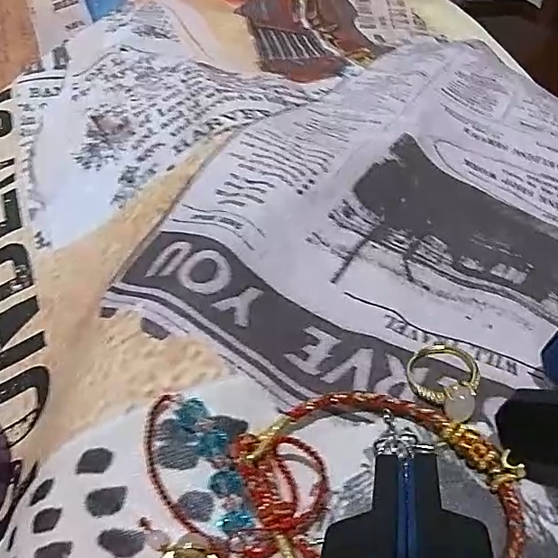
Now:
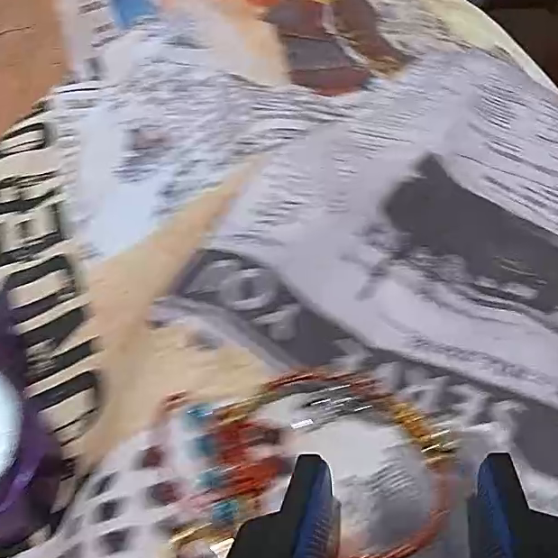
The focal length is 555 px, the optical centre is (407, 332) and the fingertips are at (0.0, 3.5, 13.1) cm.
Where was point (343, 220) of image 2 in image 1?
[312, 201]
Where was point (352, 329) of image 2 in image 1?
[322, 313]
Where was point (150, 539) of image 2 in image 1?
[95, 553]
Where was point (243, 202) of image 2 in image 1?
[203, 182]
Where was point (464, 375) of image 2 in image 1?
[448, 363]
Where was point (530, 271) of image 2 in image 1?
[518, 255]
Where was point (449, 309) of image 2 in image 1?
[430, 293]
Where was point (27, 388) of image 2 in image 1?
out of view
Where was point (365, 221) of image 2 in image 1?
[336, 202]
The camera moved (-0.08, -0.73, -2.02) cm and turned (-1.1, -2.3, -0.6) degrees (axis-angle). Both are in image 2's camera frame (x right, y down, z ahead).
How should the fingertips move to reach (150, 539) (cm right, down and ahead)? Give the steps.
Match in image 1: (95, 553)
Lens distortion: too large to triangulate
Estimated depth ≈ 12.9 cm
Right of the camera ≈ -6.8 cm
Down from the camera ≈ 5.5 cm
From the fingertips = (right, down, depth) - fingertips = (-6.8, 5.5, 12.9) - (0.0, 3.5, 13.1) = (-6.8, 2.0, -0.2) cm
Between the fingers? no
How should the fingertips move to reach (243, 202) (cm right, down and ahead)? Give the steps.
Match in image 1: (203, 182)
Lens distortion: too large to triangulate
Estimated depth ≈ 20.9 cm
Right of the camera ≈ -6.5 cm
Down from the camera ≈ -5.1 cm
From the fingertips = (right, down, depth) - fingertips = (-6.5, -5.1, 20.9) - (0.0, 3.5, 13.1) = (-6.5, -8.6, 7.8) cm
Between the fingers? no
